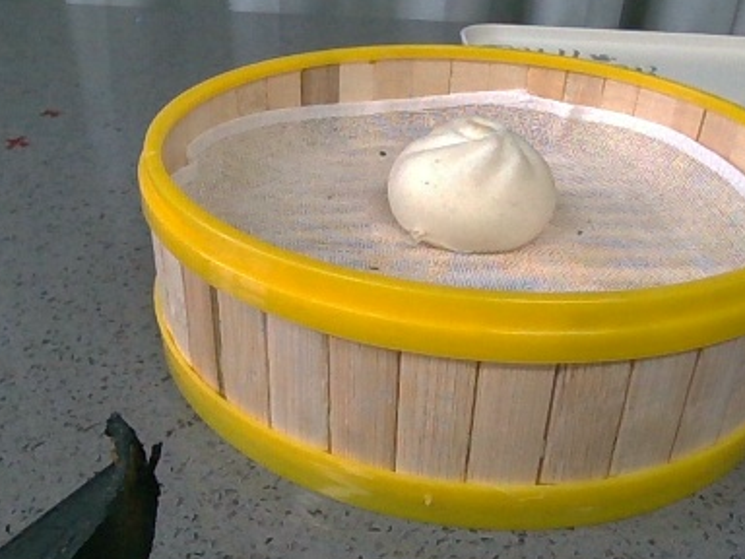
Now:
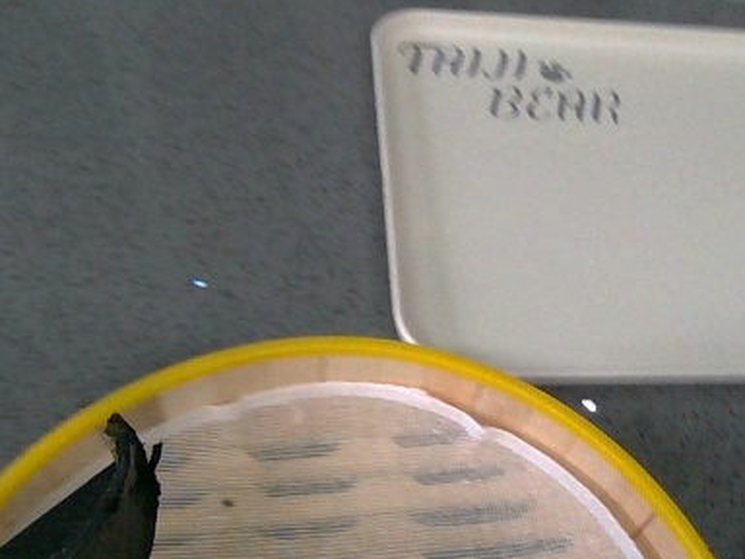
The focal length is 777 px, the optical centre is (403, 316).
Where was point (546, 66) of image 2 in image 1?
[595, 55]
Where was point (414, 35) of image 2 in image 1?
[492, 40]
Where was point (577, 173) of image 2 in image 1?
hidden
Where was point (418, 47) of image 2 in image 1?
[494, 49]
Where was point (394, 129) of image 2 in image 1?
hidden
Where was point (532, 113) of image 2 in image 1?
hidden
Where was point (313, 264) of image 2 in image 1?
hidden
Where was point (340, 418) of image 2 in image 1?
[463, 117]
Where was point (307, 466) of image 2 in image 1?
hidden
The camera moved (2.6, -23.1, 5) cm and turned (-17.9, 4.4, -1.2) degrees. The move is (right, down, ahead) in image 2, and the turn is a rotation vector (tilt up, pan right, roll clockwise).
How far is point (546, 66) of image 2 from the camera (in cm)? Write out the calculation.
In image 1: (595, 55)
Lens distortion: small
Corrected for the turn = (595, 55) rotated by (17.9, -4.4, 1.2) degrees = (569, -245)
Disparity in y = -245 − 66 = -311 px
Pixels from centre = -245 − 316 = -561 px
Depth = (focal length × move down − pixels from centre × move ahead) / disparity = (777 × (-23.1) − (-561) × 5) / (-311) = (-17948.7 − (-2805)) / (-311) = -15143.7 / (-311) = 48.7 cm
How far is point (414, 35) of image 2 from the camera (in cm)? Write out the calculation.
In image 1: (492, 40)
Lens distortion: small
Corrected for the turn = (492, 40) rotated by (17.9, -4.4, 1.2) degrees = (452, -274)
Disparity in y = -274 − 35 = -309 px
Pixels from centre = -274 − 316 = -590 px
Depth = (focal length × move down − pixels from centre × move ahead) / disparity = (777 × (-23.1) − (-590) × 5) / (-309) = (-17948.7 − (-2950)) / (-309) = -14998.7 / (-309) = 48.5 cm
